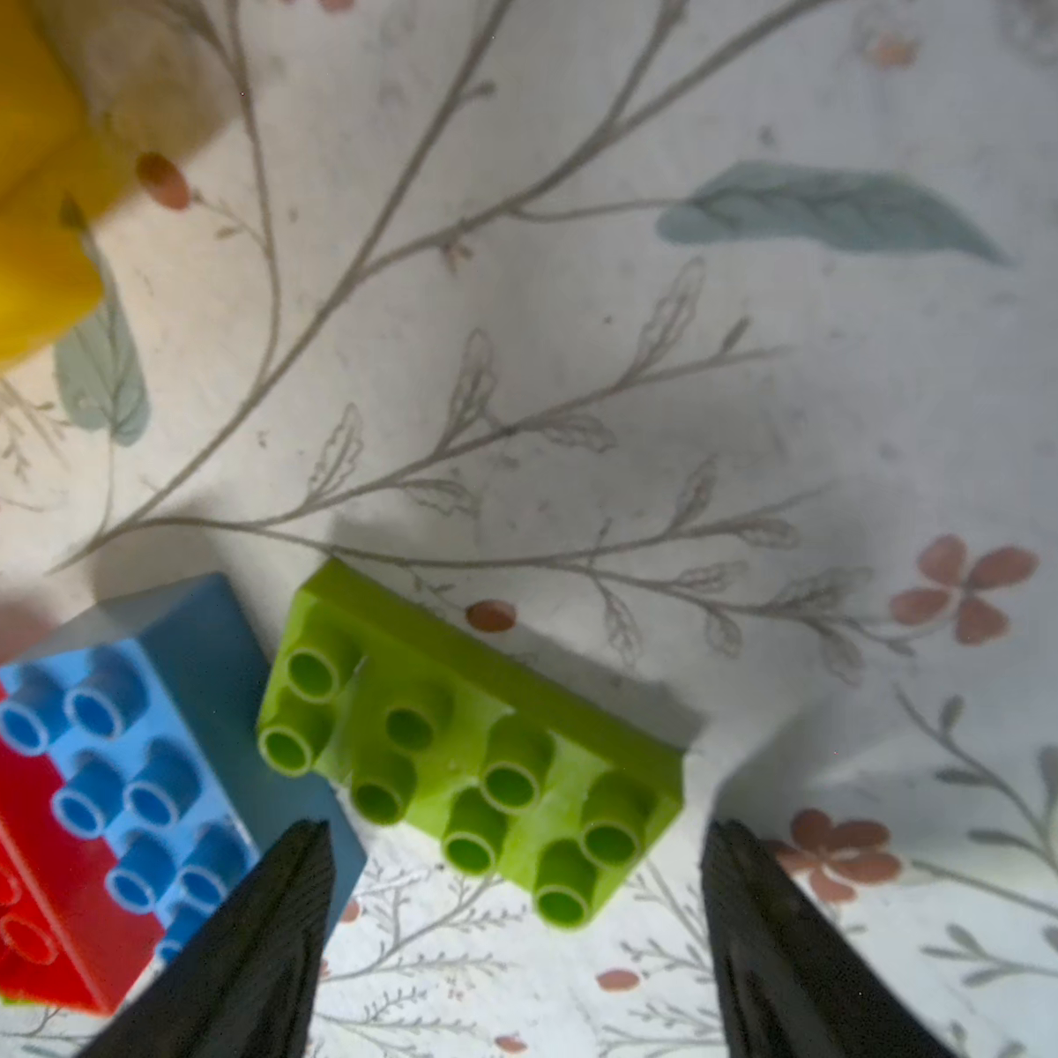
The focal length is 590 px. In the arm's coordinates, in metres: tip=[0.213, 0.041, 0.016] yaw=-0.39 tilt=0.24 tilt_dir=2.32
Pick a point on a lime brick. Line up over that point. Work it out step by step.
Lime brick: at (471, 741)
Spot straight below the gripper: (527, 857)
Error right in the picture: about -0.009 m
Error up in the picture: about 0.020 m
Picture right, in the arm's axes = (cos(yaw), sin(yaw)) = (cos(-0.39), sin(-0.39)) = (0.925, -0.380)
Picture up, in the arm's axes = (-sin(yaw), cos(yaw)) = (0.380, 0.925)
Move = error right * picture right + error up * picture up = -0.009 * (0.925, -0.380) + 0.020 * (0.380, 0.925) = (-0.001, 0.022) m
Target = tip + move = (0.213, 0.041) + (-0.001, 0.022) = (0.212, 0.063) m
Length of the move = sqrt((-0.001)^2 + 0.022^2) = 0.022 m
Lined up before moving (within 0.02 m)? 0.022 >= 0.02, so no
